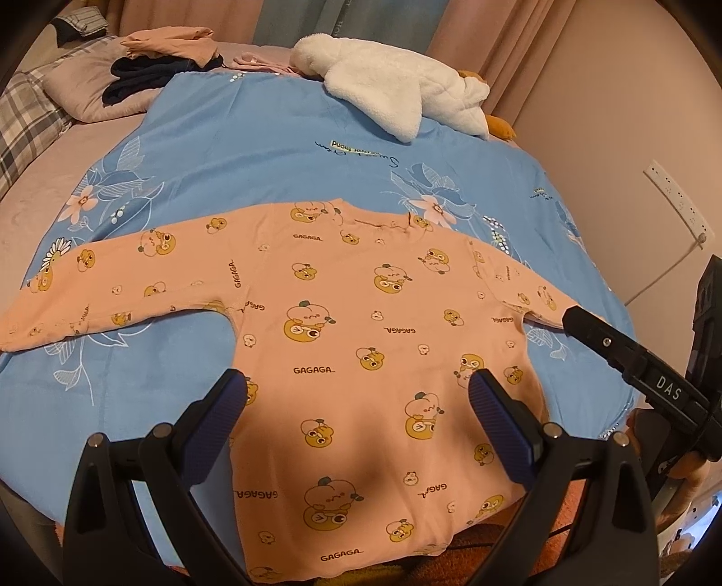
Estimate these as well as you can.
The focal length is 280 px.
Say the depth of pixel (572, 260).
Answer:
Roughly 54.5 centimetres
Which object, pixel (529, 156) or pixel (480, 304), has more distance to the camera?
Answer:
Pixel (529, 156)
I'd like to know the distance between pixel (480, 304) and pixel (529, 156).
Answer:
Roughly 76.0 centimetres
Who's closer to the camera, pixel (372, 349) or pixel (297, 233)?
Answer:
Pixel (372, 349)
does pixel (348, 335) sit further than 45 centimetres away from the lens
Answer:
No
What's the camera depth reading for pixel (316, 364)?
Answer:
Roughly 23.0 centimetres
what is distance between pixel (348, 335) and pixel (297, 233)
Answer:
Roughly 13.9 centimetres
